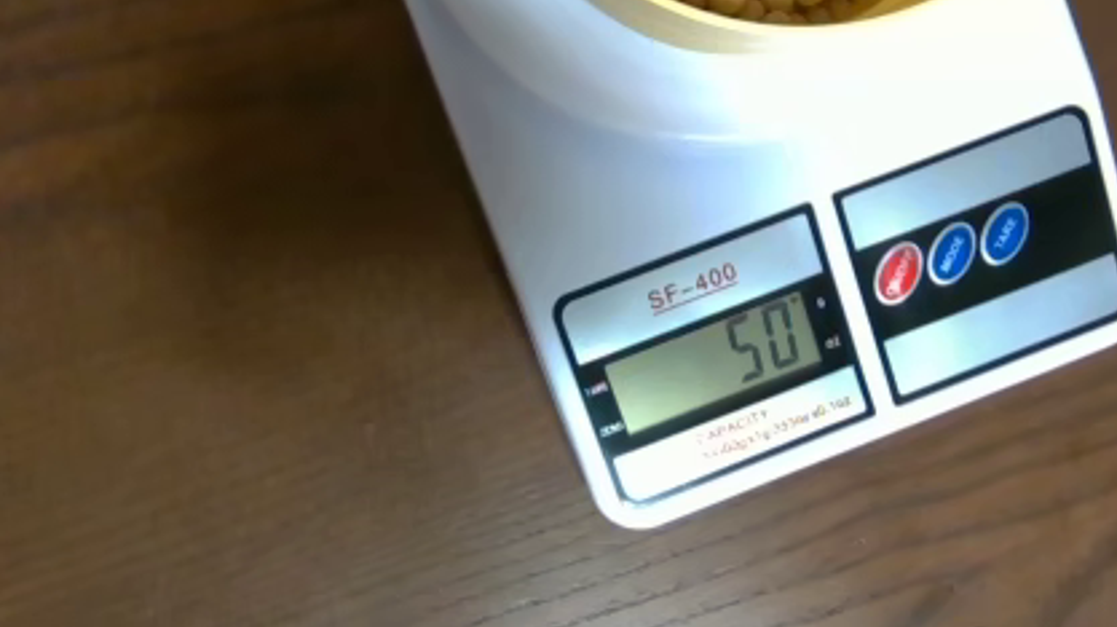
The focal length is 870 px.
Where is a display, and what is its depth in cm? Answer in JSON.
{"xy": [748, 349], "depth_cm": 21.2}
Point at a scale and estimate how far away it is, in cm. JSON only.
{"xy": [812, 231], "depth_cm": 21.0}
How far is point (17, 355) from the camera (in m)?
0.22
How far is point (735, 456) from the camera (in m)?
0.22
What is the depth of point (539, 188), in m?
0.20
